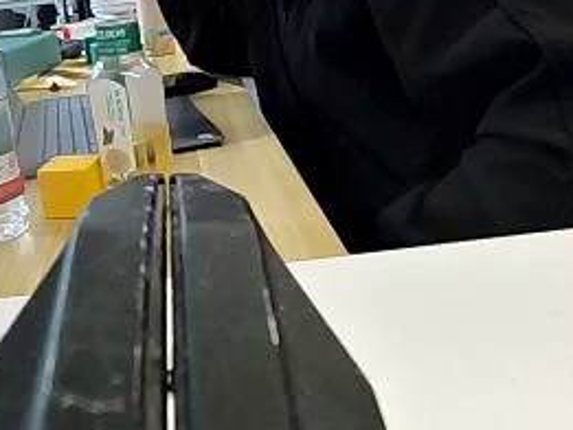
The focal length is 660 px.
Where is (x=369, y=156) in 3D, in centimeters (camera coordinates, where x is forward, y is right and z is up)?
(73.0, 8.6, 6.3)

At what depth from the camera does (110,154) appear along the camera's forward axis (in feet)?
1.92

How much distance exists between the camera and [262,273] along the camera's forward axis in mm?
72

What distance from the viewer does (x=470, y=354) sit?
0.37 m

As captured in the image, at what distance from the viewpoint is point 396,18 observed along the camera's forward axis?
0.63m

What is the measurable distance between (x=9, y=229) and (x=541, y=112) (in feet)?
1.46

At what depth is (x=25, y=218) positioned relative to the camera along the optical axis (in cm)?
57.8

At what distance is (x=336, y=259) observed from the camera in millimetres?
467

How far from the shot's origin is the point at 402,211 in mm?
643

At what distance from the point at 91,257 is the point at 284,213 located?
1.715ft

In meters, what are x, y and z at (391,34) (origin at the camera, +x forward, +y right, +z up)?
(0.637, 0.095, 0.169)

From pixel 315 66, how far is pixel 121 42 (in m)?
0.27

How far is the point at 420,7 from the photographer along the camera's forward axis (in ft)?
2.01

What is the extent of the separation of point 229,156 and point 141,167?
17.6cm

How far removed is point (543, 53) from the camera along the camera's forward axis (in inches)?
21.68

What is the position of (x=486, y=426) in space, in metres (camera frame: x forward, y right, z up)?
(0.327, 0.086, -0.093)
